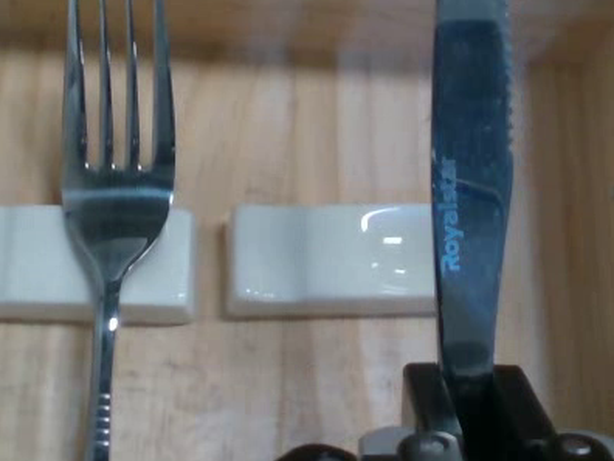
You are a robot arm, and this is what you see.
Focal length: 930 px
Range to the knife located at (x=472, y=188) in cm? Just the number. 18.4
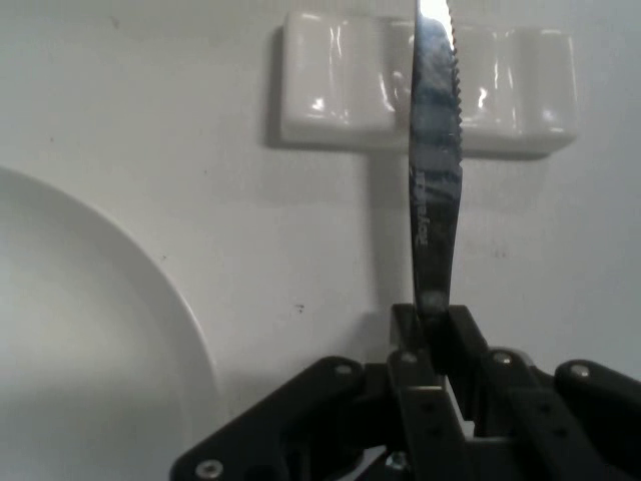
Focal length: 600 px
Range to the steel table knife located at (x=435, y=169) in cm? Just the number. 18.6
